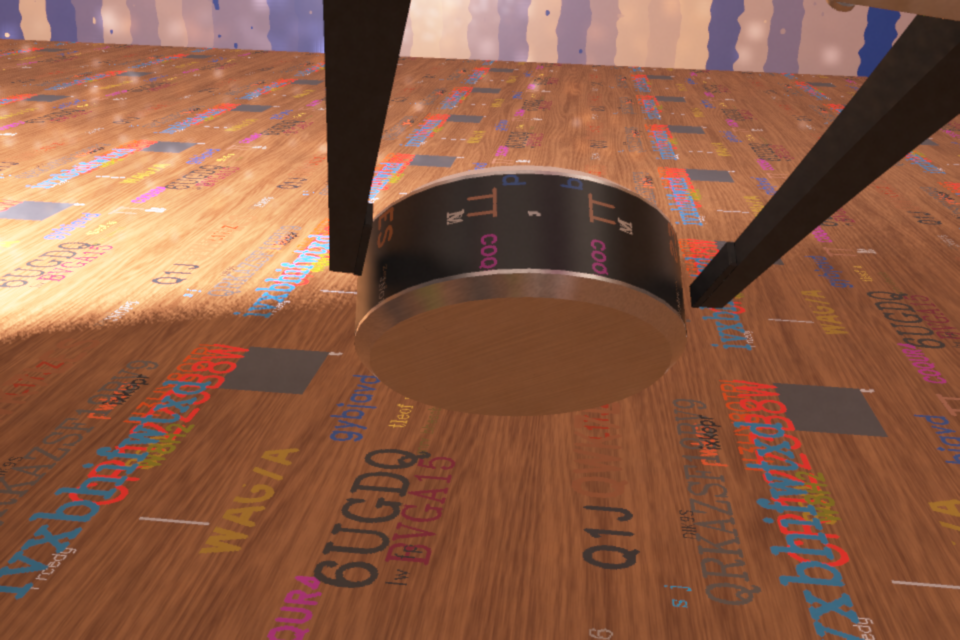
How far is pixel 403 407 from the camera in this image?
22.52 inches

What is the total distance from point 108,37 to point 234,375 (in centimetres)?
202.7

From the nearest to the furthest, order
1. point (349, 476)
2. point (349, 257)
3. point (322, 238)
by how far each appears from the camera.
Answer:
point (349, 257) < point (349, 476) < point (322, 238)

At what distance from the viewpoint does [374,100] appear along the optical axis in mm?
187

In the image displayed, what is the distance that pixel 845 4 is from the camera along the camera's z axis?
15.2 centimetres

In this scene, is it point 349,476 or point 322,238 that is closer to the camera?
point 349,476

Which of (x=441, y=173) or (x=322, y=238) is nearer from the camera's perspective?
(x=322, y=238)

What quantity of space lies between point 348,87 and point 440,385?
0.367ft

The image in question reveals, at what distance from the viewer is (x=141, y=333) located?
665mm

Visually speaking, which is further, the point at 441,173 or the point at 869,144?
the point at 441,173

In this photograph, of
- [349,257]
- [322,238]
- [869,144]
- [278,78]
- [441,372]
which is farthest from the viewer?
[278,78]

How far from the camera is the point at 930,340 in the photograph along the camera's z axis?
0.700m

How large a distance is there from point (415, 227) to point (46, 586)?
25.8 cm

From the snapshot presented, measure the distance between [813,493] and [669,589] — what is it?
0.117 metres

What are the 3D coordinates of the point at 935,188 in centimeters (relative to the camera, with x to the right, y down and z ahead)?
(51.5, -14.9, 116.5)

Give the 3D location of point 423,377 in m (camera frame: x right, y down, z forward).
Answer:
(-0.015, 0.015, 0.272)

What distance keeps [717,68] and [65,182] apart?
5.204 feet

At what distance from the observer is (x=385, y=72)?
0.588 ft

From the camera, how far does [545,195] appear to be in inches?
9.32

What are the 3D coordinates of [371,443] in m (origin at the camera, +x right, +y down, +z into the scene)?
(-0.056, 0.063, 0.530)

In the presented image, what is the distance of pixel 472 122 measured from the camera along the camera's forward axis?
1.493 metres

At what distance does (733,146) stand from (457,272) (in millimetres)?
1216

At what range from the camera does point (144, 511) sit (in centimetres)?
46.0
